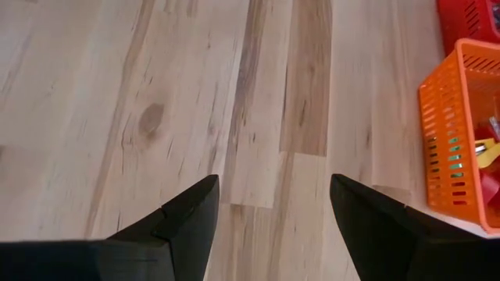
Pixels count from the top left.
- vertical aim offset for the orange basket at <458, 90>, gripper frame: up by 22 mm
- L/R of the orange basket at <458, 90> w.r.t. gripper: right
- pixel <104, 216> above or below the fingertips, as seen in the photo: below
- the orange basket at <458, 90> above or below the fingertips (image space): above
